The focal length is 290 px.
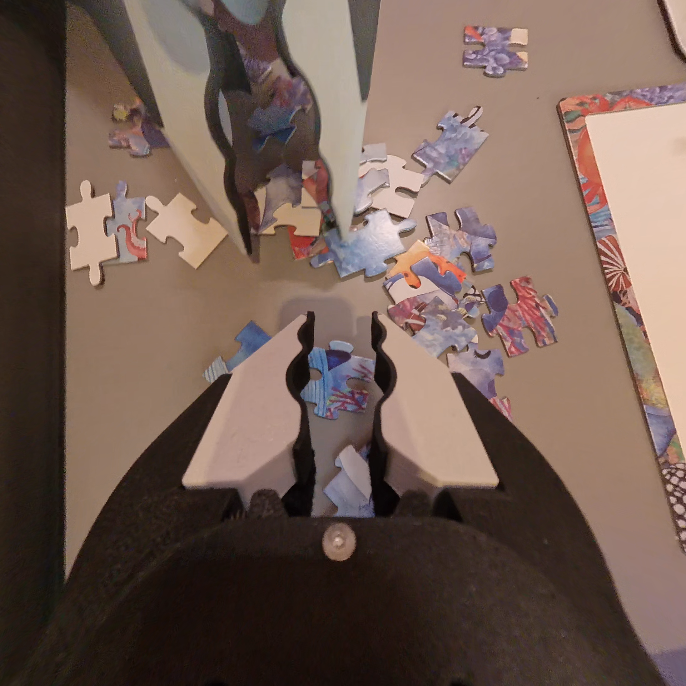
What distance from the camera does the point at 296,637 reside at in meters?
0.040

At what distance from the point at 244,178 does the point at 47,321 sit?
0.515 feet

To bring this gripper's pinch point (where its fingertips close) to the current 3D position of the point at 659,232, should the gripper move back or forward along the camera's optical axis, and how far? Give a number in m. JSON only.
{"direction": "forward", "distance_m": 0.040}

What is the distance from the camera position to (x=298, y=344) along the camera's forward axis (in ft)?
0.349

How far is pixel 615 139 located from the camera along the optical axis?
0.203 m

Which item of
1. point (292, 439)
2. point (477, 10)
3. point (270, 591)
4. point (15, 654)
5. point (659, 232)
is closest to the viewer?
point (270, 591)

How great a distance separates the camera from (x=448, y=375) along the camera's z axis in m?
0.093

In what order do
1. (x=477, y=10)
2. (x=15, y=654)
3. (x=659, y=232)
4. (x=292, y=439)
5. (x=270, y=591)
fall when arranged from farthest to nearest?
(x=477, y=10)
(x=659, y=232)
(x=15, y=654)
(x=292, y=439)
(x=270, y=591)

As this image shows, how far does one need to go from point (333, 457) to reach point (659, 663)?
0.205 metres

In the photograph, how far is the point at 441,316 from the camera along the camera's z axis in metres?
0.183

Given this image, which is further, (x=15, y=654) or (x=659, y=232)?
(x=659, y=232)

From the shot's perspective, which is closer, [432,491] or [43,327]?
[432,491]

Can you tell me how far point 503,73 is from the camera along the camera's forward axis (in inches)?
8.32

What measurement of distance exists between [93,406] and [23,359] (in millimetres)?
45

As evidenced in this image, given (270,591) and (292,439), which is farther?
(292,439)

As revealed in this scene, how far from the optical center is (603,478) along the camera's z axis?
0.170 metres

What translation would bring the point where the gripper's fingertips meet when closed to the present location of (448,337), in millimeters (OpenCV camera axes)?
(66, 12, 29)

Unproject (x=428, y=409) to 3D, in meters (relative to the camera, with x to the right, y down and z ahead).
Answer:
(0.024, 0.018, 0.080)

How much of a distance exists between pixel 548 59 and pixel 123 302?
351 millimetres

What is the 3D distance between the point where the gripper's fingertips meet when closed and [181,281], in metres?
0.120

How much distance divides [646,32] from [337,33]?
0.916 ft

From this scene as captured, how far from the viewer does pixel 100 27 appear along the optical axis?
0.331 ft

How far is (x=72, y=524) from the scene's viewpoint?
6.74 inches

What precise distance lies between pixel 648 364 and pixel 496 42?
0.829 ft

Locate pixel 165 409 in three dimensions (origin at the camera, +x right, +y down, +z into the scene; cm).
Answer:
(-11.1, 4.2, 18.1)

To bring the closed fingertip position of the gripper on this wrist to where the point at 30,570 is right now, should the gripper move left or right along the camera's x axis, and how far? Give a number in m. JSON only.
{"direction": "left", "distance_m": 0.170}

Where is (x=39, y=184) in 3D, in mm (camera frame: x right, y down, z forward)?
(-202, -105, 191)
